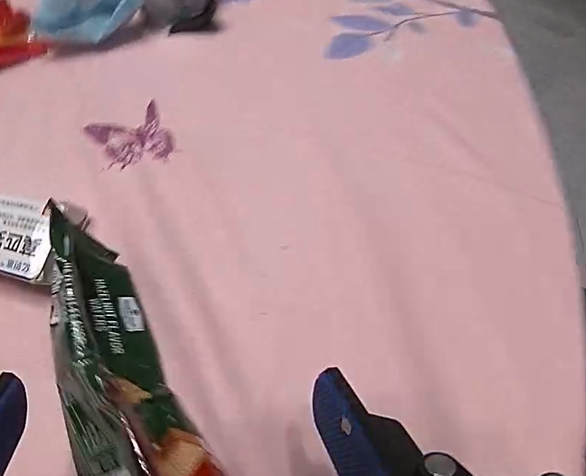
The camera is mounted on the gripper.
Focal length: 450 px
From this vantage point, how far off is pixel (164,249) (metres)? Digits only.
0.206
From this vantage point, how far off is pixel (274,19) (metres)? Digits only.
0.322
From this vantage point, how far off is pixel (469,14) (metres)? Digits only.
0.350
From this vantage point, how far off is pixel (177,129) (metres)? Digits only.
0.250
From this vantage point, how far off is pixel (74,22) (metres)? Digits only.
0.278
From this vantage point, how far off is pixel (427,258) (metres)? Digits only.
0.211
